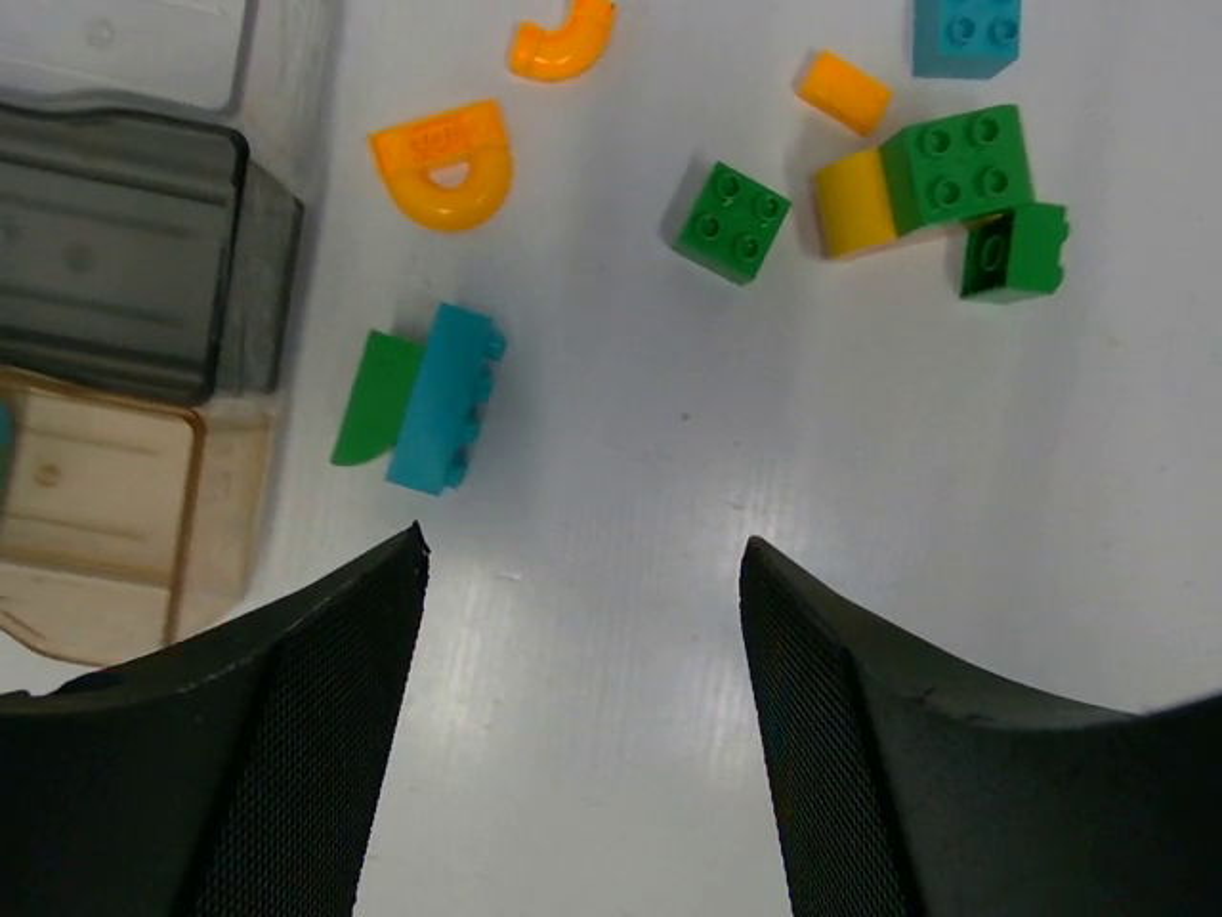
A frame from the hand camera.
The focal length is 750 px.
Question: If the green wedge had been mistakenly moved to exactly where the orange quarter-curve is, which way would it need to go back in the image, left or right?
Answer: left

Question: If the camera photo were rotated 360 degrees, which side of the green four-stud brick at (730, 220) would the green wedge appear on: left or right?
Answer: left

Question: In image coordinates where y increases downward, which object has the bigger y value: the orange quarter-curve or the green four-stud brick at (730, 220)?
Answer: the green four-stud brick

